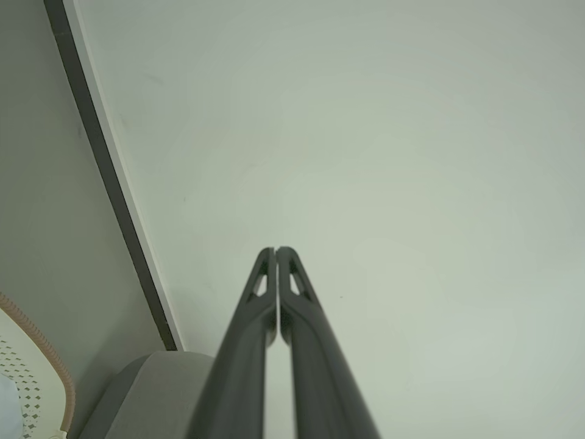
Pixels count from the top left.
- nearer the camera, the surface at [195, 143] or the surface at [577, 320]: The surface at [195, 143]
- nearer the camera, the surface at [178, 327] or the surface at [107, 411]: The surface at [107, 411]
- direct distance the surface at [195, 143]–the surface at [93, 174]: 268 millimetres
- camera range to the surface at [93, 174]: 687 millimetres
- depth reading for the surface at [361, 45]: 603 millimetres
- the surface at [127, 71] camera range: 616 millimetres
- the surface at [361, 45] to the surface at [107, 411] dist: 925 millimetres
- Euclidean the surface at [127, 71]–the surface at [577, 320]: 1410 millimetres
